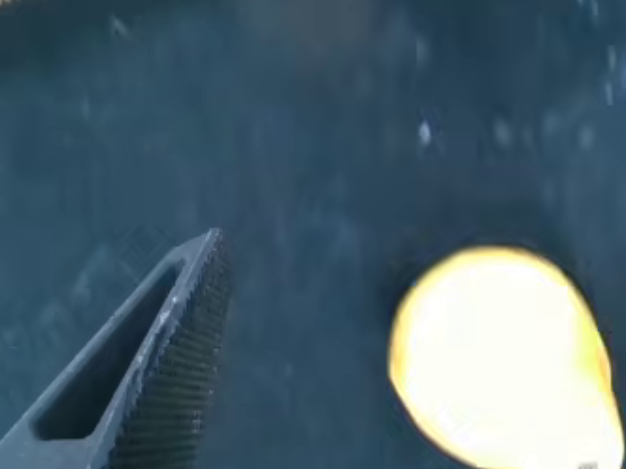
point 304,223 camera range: 22.0 cm.
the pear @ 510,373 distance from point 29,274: 16.9 cm.
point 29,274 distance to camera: 22.9 cm.
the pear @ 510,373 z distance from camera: 15.7 cm.
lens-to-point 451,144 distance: 21.3 cm.
